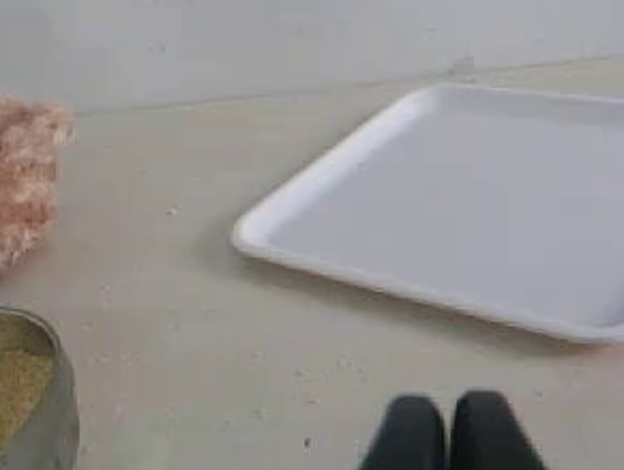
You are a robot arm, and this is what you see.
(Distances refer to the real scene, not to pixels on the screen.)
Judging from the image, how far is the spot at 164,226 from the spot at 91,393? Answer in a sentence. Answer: A string stretched from the spot at 164,226 to the spot at 91,393 would measure 150 millimeters.
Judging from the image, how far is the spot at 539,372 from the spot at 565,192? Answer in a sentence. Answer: A string stretched from the spot at 539,372 to the spot at 565,192 would measure 137 millimeters.
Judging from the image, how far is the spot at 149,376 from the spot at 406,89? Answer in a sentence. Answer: A string stretched from the spot at 149,376 to the spot at 406,89 would measure 289 millimeters.
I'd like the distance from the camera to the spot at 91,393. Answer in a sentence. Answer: Measured from the camera, the spot at 91,393 is 515 millimeters away.
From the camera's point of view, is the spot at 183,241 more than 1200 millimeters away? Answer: no
